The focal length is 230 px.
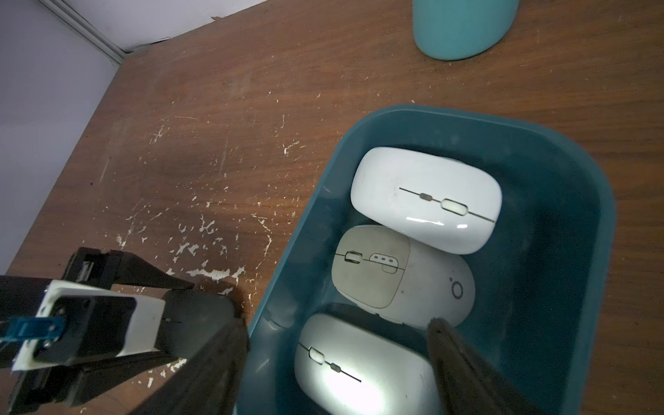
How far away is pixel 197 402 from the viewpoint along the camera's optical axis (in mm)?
64

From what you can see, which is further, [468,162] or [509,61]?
[509,61]

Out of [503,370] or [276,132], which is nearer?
[503,370]

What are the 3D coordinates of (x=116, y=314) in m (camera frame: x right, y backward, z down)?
(-0.144, -0.154, 0.070)

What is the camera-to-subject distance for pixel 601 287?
0.11m

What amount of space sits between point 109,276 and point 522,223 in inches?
13.09

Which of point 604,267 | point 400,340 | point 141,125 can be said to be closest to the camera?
point 604,267

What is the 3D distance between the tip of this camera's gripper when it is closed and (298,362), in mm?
118

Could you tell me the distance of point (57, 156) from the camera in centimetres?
54.3

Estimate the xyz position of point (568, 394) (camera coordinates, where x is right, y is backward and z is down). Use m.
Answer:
(0.102, -0.101, 0.078)

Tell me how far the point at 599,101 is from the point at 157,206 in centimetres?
51.3

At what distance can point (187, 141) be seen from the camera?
38.0 centimetres

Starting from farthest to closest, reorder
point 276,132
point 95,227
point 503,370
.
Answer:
point 95,227
point 276,132
point 503,370

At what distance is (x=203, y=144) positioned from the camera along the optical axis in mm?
360

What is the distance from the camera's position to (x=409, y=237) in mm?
175

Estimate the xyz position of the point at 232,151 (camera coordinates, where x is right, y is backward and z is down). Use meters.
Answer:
(-0.143, -0.331, -0.066)

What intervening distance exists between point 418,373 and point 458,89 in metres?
0.24

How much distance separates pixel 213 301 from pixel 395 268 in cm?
18.8

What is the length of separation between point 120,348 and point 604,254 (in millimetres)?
284

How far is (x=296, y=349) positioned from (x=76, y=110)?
78.4cm

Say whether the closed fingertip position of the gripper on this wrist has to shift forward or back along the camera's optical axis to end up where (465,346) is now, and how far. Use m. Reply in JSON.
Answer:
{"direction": "back", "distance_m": 0.019}

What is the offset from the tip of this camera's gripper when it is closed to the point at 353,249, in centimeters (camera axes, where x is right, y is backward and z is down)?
(1.6, -9.4, -1.5)

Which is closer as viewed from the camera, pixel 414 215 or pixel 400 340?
pixel 414 215

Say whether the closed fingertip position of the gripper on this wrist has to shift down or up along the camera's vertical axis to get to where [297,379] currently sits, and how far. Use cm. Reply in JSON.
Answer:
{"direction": "down", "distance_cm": 8.1}

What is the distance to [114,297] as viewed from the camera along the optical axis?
15.5 centimetres

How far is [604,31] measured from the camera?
20.9 centimetres

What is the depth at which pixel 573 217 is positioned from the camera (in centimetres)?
13.7
